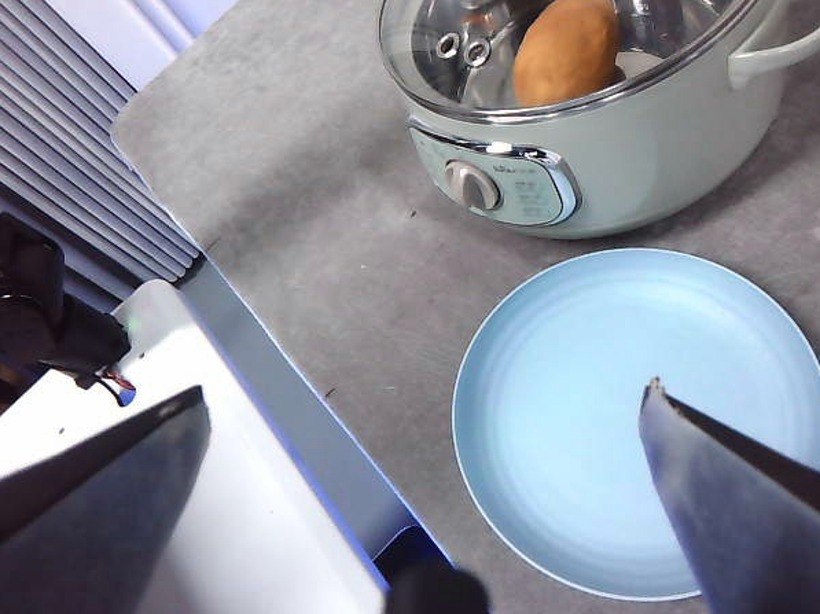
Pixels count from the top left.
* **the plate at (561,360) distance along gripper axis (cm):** 23
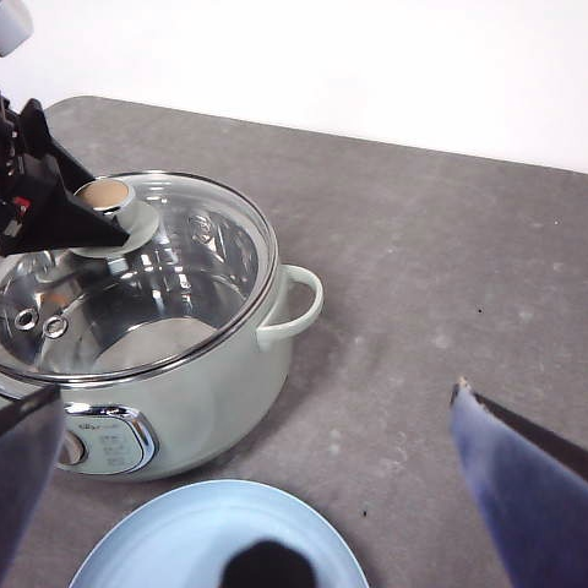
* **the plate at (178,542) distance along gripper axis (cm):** 18
